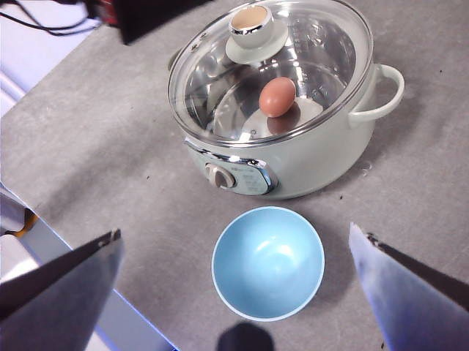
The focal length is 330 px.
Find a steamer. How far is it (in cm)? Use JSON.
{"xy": [322, 161], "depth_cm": 35.9}
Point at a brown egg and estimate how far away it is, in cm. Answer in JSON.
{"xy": [278, 97], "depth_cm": 41.9}
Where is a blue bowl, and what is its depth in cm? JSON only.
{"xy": [267, 262], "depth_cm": 39.1}
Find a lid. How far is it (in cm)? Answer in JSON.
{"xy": [322, 51], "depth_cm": 42.6}
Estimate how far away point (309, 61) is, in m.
0.448
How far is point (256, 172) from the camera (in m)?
0.350
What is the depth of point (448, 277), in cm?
7.4
